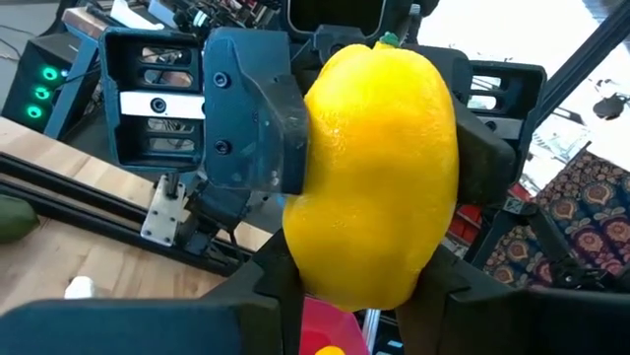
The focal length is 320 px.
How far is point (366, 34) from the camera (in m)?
0.155
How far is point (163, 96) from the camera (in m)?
0.126
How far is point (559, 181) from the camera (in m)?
1.838
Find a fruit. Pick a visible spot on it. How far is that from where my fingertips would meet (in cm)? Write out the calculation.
Where the fingertips would meet: pixel (346, 236), depth ≈ 11.0 cm
Fruit: pixel (366, 220), depth ≈ 7.0 cm
Forward = object depth − fingertip depth = 7.0 − 11.0 = -4.0 cm
Right of the fingertips ≈ 0.1 cm
Down from the fingertips ≈ -1.0 cm
Total distance = √(forward² + right² + down²) = √((-4.0)² + 0.1² + (-1.0)²) = 4.1 cm
